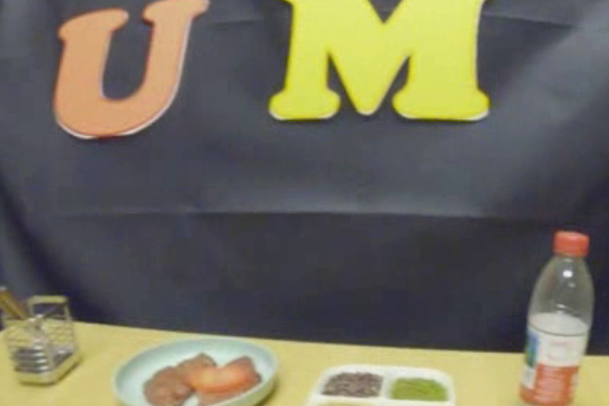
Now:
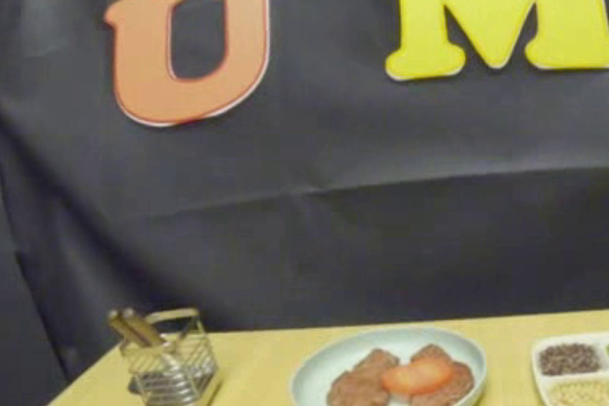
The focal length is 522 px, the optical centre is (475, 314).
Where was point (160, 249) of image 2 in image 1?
[67, 245]
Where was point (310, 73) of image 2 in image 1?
[209, 105]
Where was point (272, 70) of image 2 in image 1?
[178, 99]
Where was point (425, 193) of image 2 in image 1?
[284, 224]
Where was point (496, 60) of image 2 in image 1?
[366, 107]
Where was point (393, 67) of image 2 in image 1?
[275, 106]
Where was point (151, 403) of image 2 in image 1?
[18, 368]
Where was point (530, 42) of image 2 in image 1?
[399, 92]
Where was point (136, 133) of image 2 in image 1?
[64, 141]
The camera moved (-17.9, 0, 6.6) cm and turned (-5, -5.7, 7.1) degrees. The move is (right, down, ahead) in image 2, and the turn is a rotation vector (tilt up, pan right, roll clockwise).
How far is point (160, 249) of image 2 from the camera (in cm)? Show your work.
Match in image 1: (67, 245)
Lens distortion: too large to triangulate
Estimated depth ≈ 72.0 cm
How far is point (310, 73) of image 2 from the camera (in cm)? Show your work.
Match in image 1: (209, 105)
Lens distortion: too large to triangulate
Estimated depth ≈ 65.4 cm
